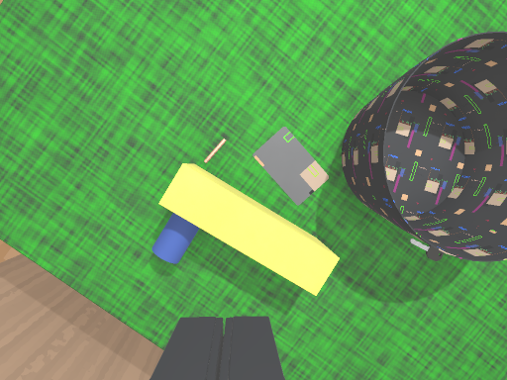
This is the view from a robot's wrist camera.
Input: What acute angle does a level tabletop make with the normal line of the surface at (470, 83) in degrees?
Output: 6
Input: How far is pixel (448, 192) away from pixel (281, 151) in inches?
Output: 8.6
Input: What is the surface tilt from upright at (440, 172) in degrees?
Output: 90
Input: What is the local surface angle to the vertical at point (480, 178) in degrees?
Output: 7
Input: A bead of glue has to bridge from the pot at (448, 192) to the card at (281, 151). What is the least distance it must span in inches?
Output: 0.8
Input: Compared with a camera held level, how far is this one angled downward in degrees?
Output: 84
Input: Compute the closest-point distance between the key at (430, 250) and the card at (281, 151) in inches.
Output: 5.3
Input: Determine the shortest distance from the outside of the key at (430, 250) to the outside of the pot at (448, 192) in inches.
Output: 1.1
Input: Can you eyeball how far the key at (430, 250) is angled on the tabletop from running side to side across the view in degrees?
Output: 27
